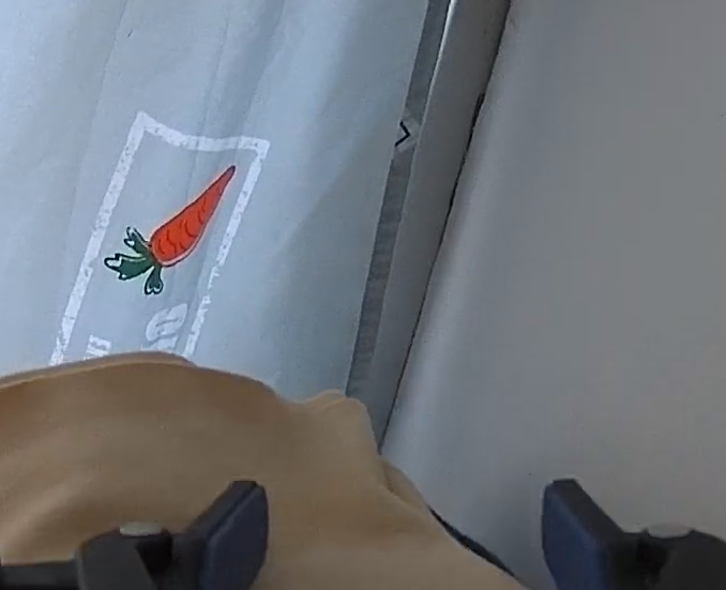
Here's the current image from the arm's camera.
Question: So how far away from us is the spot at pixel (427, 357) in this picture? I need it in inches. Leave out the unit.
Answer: 13.6

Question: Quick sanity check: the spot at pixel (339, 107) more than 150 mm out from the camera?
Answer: yes

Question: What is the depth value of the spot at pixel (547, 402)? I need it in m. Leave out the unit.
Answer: 0.244

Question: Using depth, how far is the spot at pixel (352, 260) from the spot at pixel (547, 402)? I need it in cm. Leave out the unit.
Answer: 12.1

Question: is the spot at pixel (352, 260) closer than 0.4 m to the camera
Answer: yes

